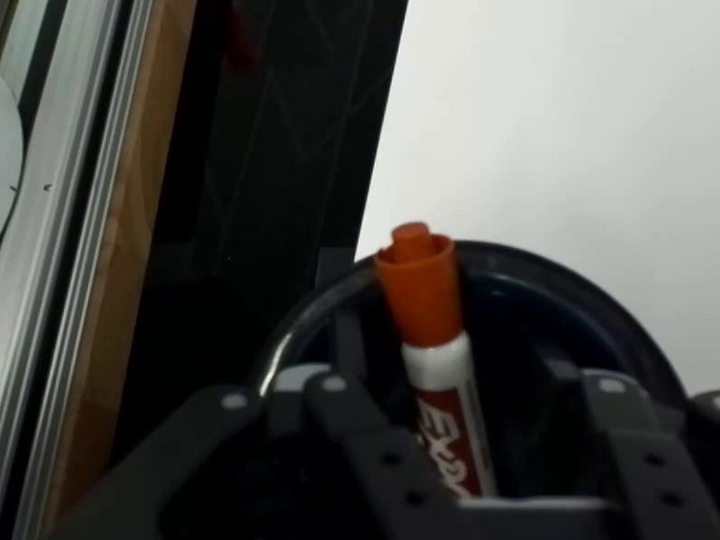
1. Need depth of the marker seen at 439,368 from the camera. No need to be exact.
16 cm
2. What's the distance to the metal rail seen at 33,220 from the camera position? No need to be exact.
22 cm
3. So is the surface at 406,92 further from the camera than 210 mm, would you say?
Yes
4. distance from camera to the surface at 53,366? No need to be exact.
22 cm
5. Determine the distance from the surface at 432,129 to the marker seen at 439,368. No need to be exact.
16 cm
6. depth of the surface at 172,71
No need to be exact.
31 cm
